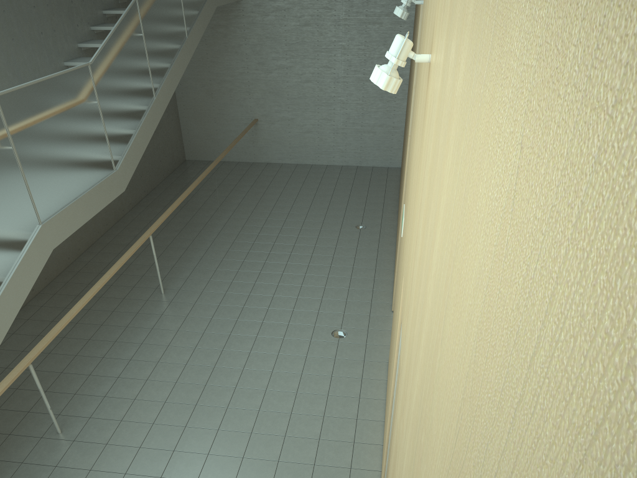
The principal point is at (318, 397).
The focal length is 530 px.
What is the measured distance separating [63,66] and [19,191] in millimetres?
4117

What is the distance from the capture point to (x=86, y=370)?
18.9 ft

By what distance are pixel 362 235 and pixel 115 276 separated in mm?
3802

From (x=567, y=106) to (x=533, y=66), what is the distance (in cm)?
11

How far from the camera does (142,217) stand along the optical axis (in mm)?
9087

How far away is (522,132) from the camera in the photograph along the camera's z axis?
0.39 m

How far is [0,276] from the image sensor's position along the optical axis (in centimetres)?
423

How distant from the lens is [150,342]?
20.2ft

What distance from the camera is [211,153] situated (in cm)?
1146

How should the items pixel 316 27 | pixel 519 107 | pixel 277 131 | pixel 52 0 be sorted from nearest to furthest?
1. pixel 519 107
2. pixel 52 0
3. pixel 316 27
4. pixel 277 131

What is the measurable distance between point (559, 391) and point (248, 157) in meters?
12.4

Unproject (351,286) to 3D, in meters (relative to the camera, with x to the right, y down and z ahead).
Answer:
(0.44, -1.50, 7.16)

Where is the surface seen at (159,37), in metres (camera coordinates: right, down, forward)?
(-1.98, -4.49, 6.59)

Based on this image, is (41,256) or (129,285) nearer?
(41,256)

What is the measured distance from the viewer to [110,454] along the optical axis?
15.7 ft

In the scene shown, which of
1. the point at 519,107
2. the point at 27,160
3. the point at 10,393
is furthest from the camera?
the point at 10,393

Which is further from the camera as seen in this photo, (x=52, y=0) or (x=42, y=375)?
(x=52, y=0)

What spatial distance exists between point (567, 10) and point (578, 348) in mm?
213

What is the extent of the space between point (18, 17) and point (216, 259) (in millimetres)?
3566

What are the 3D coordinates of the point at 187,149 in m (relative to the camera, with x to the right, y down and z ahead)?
(-2.84, -5.39, 11.48)

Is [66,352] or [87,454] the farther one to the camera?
[66,352]

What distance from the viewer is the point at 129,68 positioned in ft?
19.5

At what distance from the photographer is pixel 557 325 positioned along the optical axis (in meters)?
0.28
